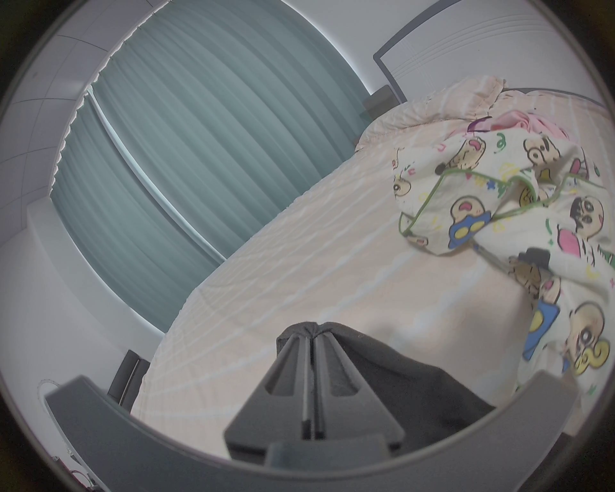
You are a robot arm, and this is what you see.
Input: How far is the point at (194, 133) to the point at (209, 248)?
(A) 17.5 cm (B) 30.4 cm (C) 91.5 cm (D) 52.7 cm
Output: C
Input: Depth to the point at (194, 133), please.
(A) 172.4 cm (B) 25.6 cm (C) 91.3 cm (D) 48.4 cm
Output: C
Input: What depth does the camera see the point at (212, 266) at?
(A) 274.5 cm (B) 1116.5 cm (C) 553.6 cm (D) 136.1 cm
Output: D
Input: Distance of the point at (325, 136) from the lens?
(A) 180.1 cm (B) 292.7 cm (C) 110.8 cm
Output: C
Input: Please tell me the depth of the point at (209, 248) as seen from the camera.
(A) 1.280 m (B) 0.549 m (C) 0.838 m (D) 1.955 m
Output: A
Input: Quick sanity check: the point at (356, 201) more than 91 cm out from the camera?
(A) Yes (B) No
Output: B
